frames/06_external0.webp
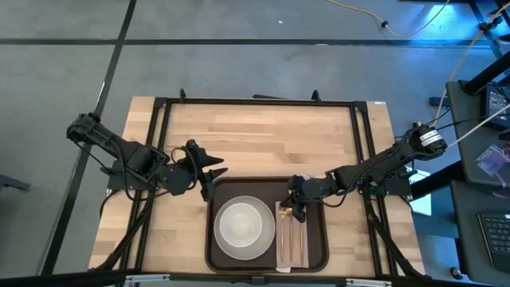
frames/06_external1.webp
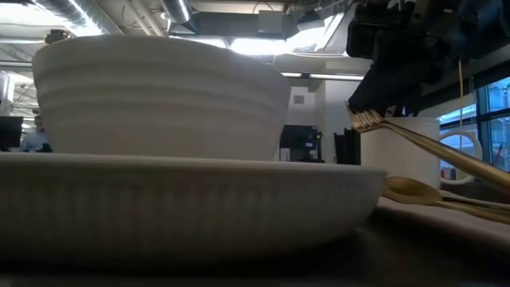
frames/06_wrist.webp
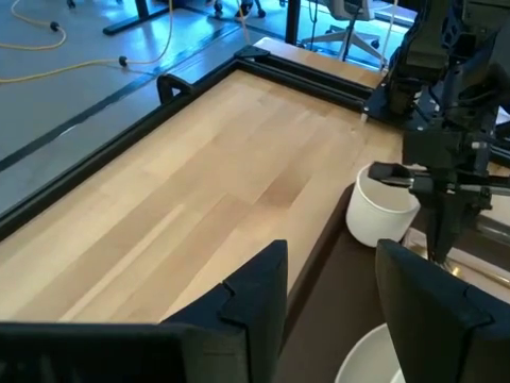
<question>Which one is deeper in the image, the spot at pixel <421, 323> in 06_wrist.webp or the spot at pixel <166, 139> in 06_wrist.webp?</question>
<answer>spot at pixel <166, 139> in 06_wrist.webp</answer>
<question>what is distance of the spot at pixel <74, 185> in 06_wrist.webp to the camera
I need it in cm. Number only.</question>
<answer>53.5</answer>
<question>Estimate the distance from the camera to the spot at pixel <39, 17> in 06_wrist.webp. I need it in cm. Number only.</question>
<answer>299.2</answer>
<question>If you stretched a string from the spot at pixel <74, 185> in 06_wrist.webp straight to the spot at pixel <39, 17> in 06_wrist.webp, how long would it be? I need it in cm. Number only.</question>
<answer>319.3</answer>
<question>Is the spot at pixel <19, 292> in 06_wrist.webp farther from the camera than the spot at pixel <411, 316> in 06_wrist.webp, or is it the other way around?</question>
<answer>spot at pixel <19, 292> in 06_wrist.webp</answer>
